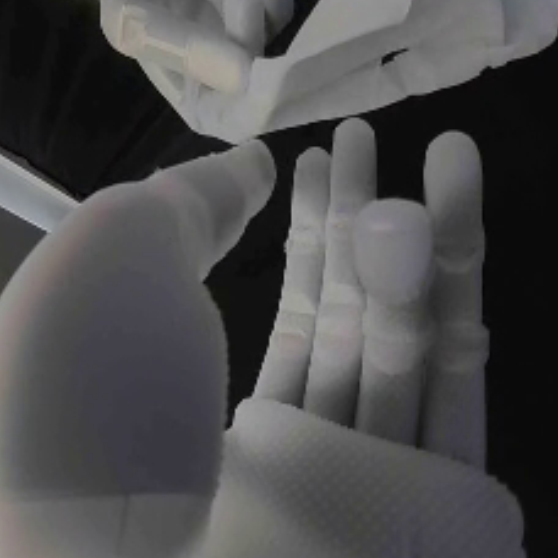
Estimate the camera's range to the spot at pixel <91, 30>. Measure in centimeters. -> The camera is 96.4 centimeters from the spot at pixel <91, 30>.
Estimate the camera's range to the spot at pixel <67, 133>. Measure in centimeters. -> The camera is 133.1 centimeters from the spot at pixel <67, 133>.
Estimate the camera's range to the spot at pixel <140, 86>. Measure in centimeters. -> The camera is 123.5 centimeters from the spot at pixel <140, 86>.
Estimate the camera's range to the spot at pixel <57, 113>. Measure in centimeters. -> The camera is 122.3 centimeters from the spot at pixel <57, 113>.
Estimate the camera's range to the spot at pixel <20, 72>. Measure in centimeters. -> The camera is 98.8 centimeters from the spot at pixel <20, 72>.
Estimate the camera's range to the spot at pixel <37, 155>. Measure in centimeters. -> The camera is 138.1 centimeters from the spot at pixel <37, 155>.
